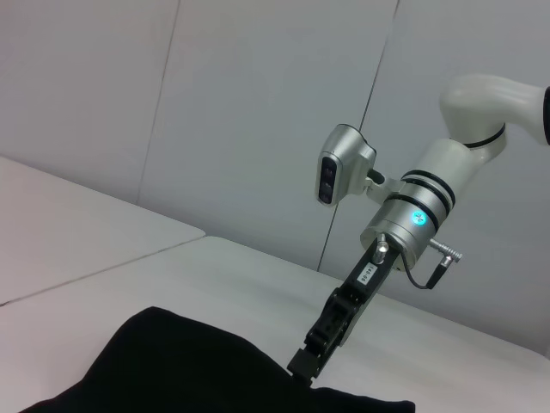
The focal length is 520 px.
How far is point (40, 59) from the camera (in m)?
0.984
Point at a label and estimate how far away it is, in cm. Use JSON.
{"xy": [367, 273], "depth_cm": 46.8}
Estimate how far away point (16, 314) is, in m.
0.487
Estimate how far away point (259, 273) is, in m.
0.786
